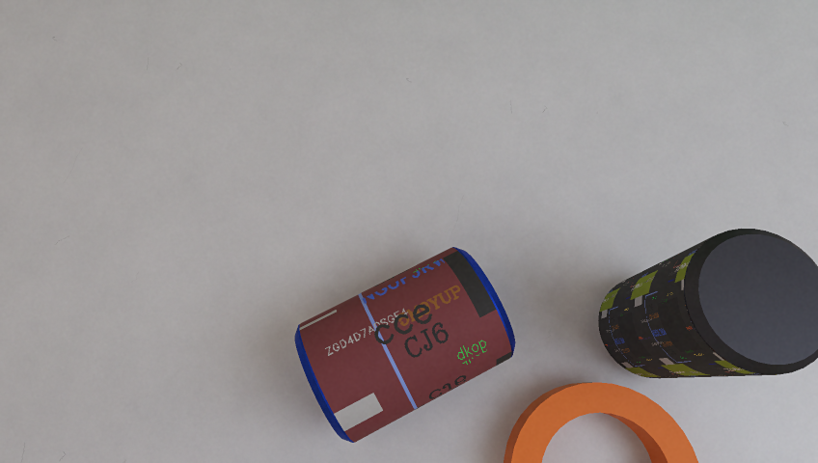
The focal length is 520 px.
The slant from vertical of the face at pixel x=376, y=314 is 63°.
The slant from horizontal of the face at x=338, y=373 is 2°.
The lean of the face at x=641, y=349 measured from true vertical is 0°.
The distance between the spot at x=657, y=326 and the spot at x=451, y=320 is 4 inches.
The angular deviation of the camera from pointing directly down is 16°.
